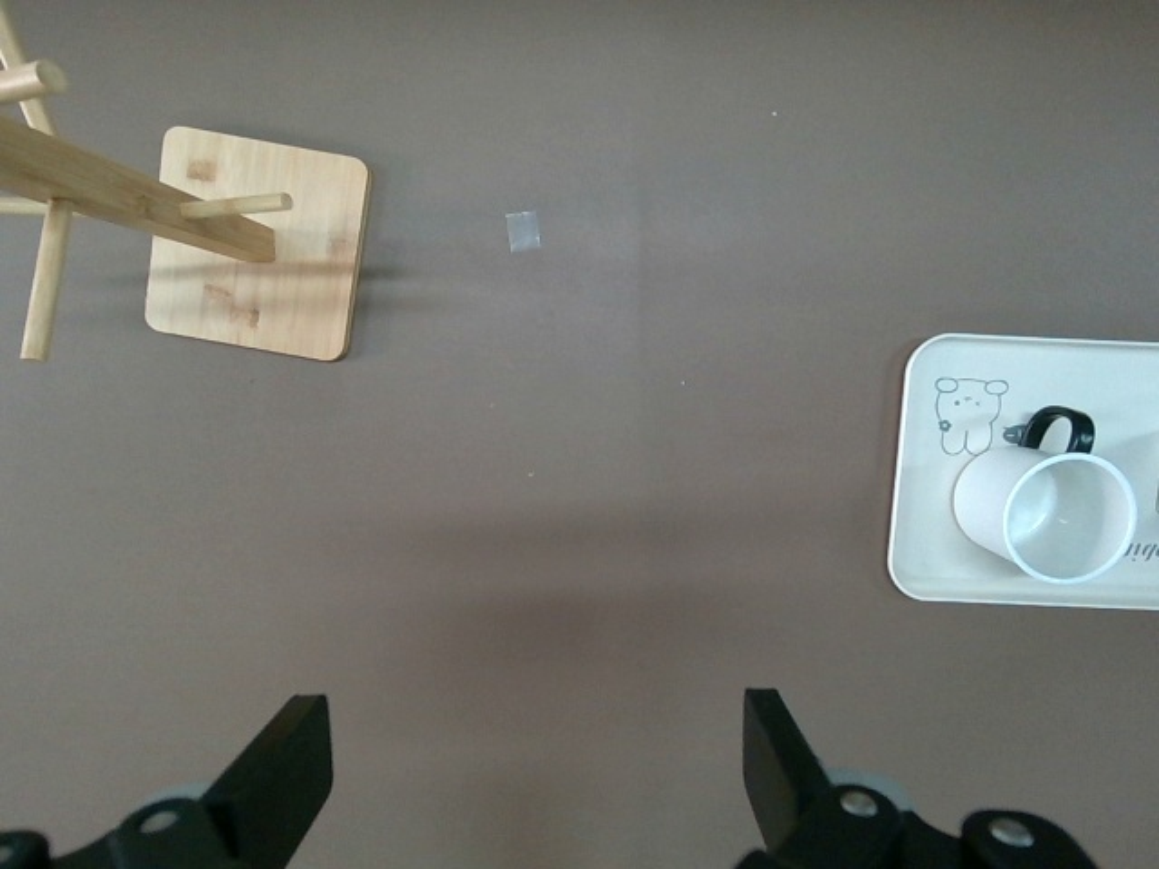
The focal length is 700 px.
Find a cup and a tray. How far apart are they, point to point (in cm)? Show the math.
Cup: at (1056, 515), depth ≈ 57.5 cm
Tray: at (975, 388), depth ≈ 56.6 cm
Offset in the image plane ≈ 12.7 cm
Depth offset = 57.5 - 56.6 = 0.9 cm
Total distance = √(offset in the image plane² + depth offset²) = √(12.7² + 0.9²) = 12.7 cm
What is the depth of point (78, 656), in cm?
59.3
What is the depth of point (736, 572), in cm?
58.3
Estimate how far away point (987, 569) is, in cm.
58.0
